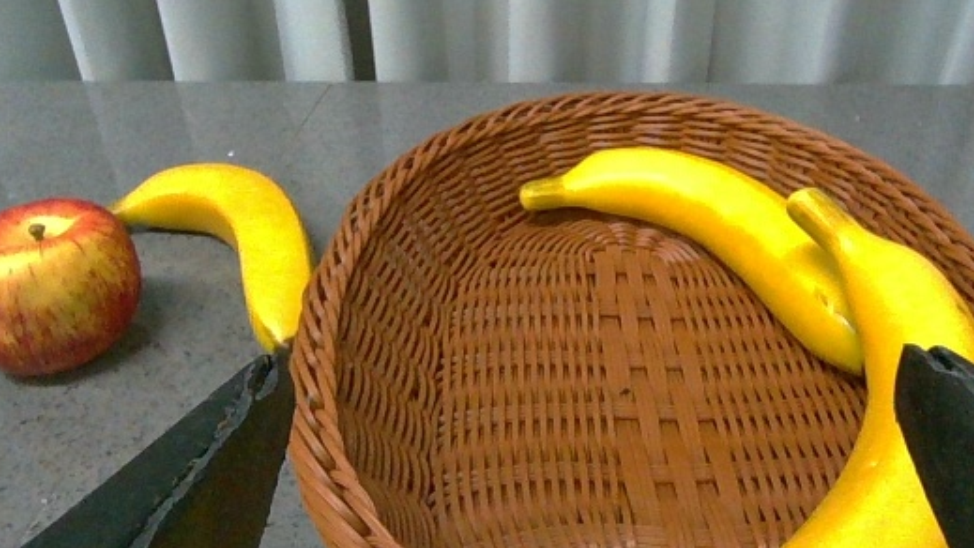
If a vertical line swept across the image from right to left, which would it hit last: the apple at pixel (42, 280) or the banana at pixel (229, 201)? The apple.
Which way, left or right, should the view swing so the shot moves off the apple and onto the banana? Right.
